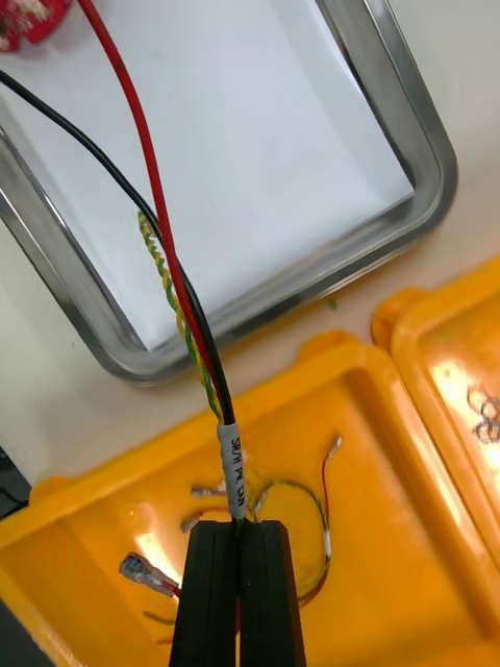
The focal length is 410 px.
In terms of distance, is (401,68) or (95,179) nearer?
(401,68)

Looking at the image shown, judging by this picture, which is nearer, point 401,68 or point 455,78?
point 401,68

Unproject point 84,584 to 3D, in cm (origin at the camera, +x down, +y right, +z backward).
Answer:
(20.4, -12.7, -33.0)

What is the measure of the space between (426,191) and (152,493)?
0.973 feet

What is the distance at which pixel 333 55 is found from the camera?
0.26 meters

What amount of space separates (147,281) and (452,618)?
38.3cm

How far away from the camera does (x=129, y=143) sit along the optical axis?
269 mm

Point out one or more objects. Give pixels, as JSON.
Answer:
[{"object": "cable", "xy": [174, 260]}]

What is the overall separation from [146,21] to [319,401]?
277 millimetres

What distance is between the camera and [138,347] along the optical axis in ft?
0.97

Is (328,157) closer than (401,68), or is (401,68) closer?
(401,68)

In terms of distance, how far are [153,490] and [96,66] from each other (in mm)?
305

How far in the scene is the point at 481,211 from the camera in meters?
0.28

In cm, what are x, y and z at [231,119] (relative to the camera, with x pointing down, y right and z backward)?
(-13.8, -0.6, -26.4)

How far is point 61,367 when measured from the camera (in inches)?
12.27

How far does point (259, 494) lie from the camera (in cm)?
32.6

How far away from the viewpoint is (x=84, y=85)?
261 millimetres

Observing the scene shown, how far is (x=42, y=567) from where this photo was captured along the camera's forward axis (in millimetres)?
303
